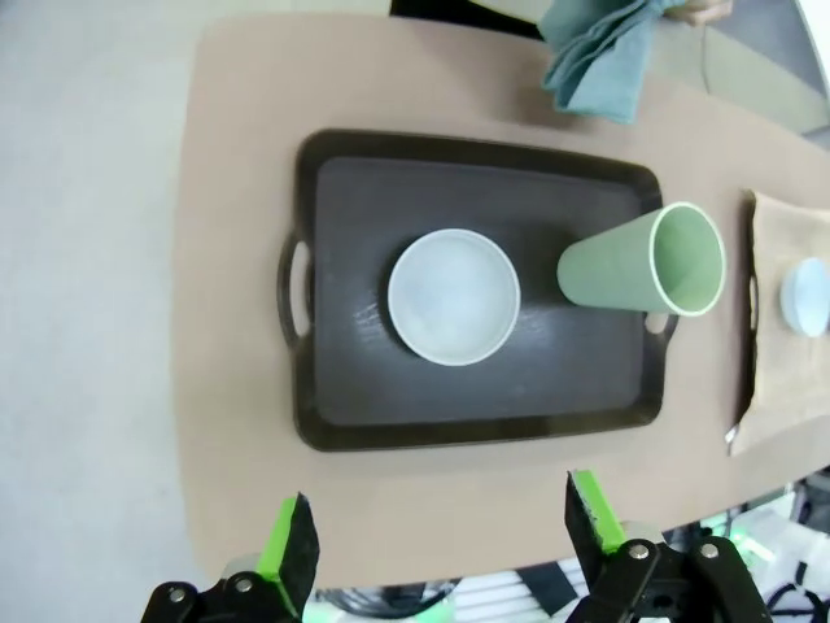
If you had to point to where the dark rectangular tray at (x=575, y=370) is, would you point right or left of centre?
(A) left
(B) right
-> (B)
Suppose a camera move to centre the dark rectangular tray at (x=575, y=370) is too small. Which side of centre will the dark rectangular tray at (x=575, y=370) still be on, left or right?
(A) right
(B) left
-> (A)
